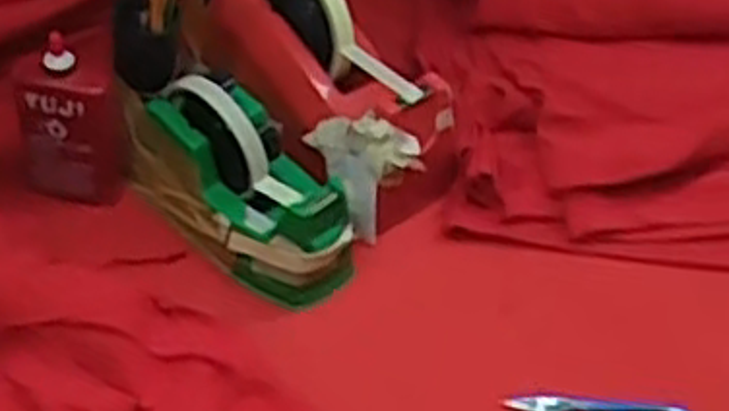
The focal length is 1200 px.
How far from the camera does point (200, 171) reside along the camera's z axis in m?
0.721

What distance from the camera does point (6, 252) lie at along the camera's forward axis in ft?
2.213

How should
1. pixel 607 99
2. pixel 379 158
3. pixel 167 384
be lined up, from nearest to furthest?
pixel 167 384 < pixel 379 158 < pixel 607 99

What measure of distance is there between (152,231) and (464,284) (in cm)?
19.6

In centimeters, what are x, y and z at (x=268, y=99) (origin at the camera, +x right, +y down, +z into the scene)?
(-6.2, -6.8, 77.4)

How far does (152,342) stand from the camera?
2.119 feet

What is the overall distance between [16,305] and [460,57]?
0.369 m

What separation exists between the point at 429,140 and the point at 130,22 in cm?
19.7

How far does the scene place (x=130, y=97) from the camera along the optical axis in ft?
2.427

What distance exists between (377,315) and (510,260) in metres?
0.109

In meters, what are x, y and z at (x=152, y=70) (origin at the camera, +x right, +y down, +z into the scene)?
(-0.131, -0.083, 0.742)

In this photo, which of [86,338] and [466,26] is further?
[466,26]

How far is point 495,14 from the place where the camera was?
0.882 m

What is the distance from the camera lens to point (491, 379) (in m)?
0.694

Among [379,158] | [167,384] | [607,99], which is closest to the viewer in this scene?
[167,384]

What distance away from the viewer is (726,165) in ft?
2.631

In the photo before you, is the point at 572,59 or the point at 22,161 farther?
the point at 572,59

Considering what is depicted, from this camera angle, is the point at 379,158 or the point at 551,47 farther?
the point at 551,47

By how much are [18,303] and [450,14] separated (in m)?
0.392

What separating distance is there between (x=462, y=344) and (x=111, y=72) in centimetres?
26.4

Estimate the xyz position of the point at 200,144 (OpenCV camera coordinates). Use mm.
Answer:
(-97, -36, 713)

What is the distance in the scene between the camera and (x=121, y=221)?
2.459 ft

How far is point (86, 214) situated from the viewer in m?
0.737
